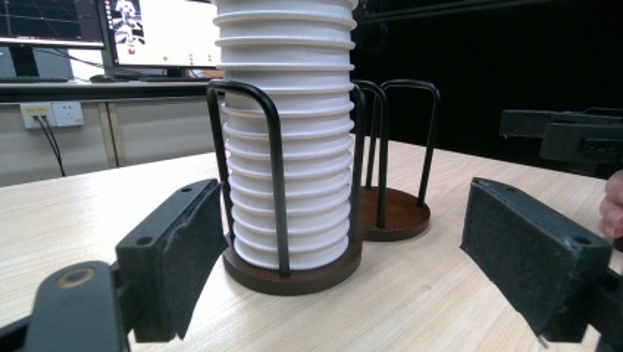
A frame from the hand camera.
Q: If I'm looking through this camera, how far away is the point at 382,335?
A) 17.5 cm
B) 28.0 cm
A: A
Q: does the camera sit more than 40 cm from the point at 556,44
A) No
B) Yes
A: B
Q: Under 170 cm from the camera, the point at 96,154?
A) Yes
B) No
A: A
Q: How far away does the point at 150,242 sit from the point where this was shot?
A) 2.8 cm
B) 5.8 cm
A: B
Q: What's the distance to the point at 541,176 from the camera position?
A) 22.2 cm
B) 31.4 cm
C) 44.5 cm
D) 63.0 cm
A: C
